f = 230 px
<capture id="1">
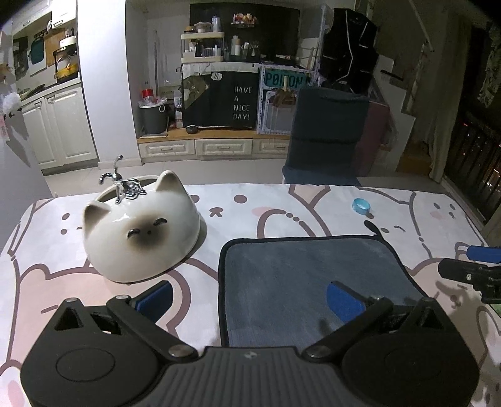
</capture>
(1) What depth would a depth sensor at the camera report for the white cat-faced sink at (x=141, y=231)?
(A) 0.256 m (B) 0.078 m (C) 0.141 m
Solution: (A) 0.256 m
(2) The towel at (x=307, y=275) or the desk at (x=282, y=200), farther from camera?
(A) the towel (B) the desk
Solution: (B) the desk
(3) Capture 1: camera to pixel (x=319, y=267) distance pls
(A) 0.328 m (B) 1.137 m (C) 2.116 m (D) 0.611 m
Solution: (A) 0.328 m
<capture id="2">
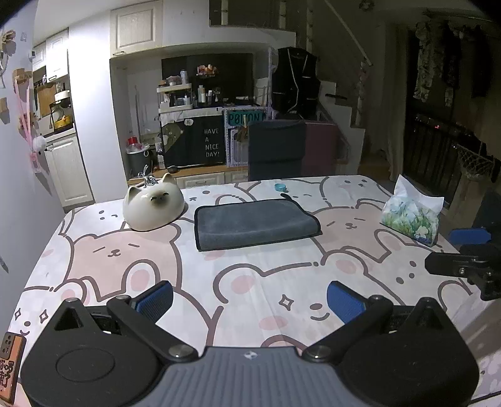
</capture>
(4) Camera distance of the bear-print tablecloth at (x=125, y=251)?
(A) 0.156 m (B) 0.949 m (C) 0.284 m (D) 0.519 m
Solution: (D) 0.519 m
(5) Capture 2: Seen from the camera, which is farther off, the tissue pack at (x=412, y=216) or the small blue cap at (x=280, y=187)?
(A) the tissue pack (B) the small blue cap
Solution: (B) the small blue cap
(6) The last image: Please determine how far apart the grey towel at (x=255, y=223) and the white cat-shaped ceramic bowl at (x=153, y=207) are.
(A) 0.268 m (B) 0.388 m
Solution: (A) 0.268 m
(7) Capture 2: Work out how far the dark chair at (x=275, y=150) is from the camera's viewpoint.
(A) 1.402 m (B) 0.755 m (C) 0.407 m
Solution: (A) 1.402 m
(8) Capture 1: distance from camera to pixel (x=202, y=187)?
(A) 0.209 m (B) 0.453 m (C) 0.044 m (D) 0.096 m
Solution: (B) 0.453 m
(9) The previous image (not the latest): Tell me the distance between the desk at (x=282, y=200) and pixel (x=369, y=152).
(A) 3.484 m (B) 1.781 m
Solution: (B) 1.781 m
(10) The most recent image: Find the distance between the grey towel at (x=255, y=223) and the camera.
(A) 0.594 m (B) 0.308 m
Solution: (A) 0.594 m
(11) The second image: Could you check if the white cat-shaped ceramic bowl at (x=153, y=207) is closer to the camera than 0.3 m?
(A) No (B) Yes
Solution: (A) No
